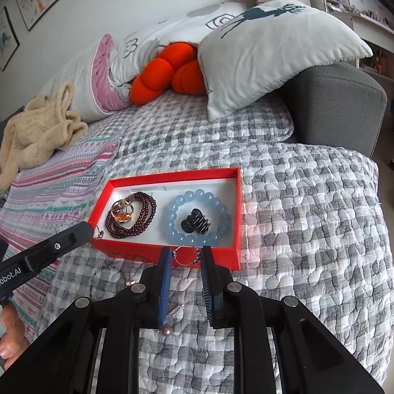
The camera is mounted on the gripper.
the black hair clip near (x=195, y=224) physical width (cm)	2.4
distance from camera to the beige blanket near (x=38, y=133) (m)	0.724
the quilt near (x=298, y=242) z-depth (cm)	17.6
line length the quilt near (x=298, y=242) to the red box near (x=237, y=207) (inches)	3.5
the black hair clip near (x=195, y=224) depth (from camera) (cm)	17.1
